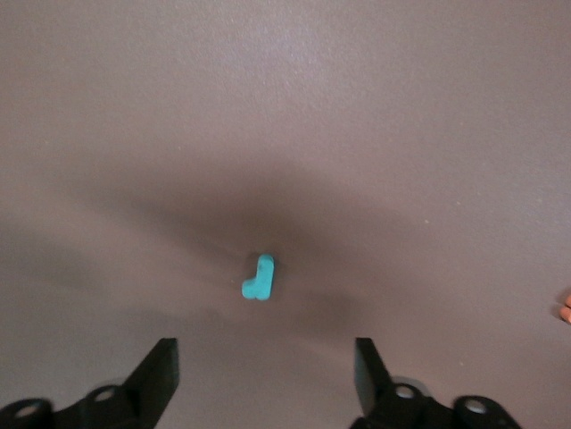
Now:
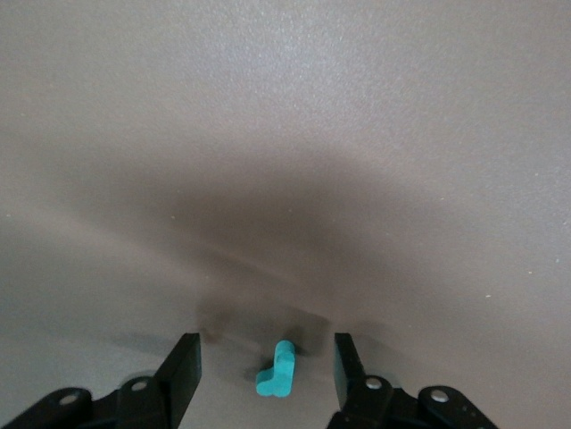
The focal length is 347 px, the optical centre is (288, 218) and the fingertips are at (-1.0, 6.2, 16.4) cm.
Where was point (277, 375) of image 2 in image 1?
[259, 280]
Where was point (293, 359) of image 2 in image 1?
[272, 268]
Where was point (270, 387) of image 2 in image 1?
[253, 290]
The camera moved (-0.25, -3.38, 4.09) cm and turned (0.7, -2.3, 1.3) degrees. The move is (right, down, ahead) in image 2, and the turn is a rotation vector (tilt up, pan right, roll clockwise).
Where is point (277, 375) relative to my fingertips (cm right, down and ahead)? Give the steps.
In image 1: (259, 280)
Lens distortion: small
With the camera's turn undone = (259, 280) rotated by (-0.7, 2.3, -1.3) degrees = (274, 285)
Shift in y = 285 − 375 = -90 px
Pixels from centre = 285 − 218 = 67 px
Depth = (focal length × move down − pixels from centre × move ahead) ÷ shift = (347 × (-3.38) − 67 × 4.09) ÷ (-90) = (-1172.86 − 274.03) ÷ (-90) = -1446.89 ÷ (-90) = 16.1 cm
Right of the camera = (x − centre x) × depth ÷ focal length = (277 − 288) × 16.1 ÷ 347 = -0.5 cm
Down from the camera = (y − centre y) × depth ÷ focal length = (375 − 218) × 16.1 ÷ 347 = 7.3 cm
From the fingertips = (right, down, depth) − fingertips = (-0.5, 7.3, 16.1) − (-1.0, 6.2, 16.4) = (0.5, 1.1, -0.3) cm
Is that point where the fingertips would close? maybe
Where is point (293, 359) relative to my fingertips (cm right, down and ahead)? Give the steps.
In image 1: (272, 268)
Lens distortion: small
With the camera's turn undone = (272, 268) rotated by (-0.7, 2.3, -1.3) degrees = (287, 272)
Shift in y = 272 − 359 = -87 px
Pixels from centre = 272 − 218 = 54 px
Depth = (focal length × move down − pixels from centre × move ahead) ÷ shift = (347 × (-3.38) − 54 × 4.09) ÷ (-87) = (-1172.86 − 220.86) ÷ (-87) = -1393.72 ÷ (-87) = 16.0 cm
Right of the camera = (x − centre x) × depth ÷ focal length = (293 − 288) × 16.0 ÷ 347 = 0.2 cm
Down from the camera = (y − centre y) × depth ÷ focal length = (359 − 218) × 16.0 ÷ 347 = 6.5 cm
From the fingertips = (right, down, depth) − fingertips = (0.2, 6.5, 16.0) − (-1.0, 6.2, 16.4) = (1.2, 0.3, -0.4) cm
Is that point where the fingertips would close? yes
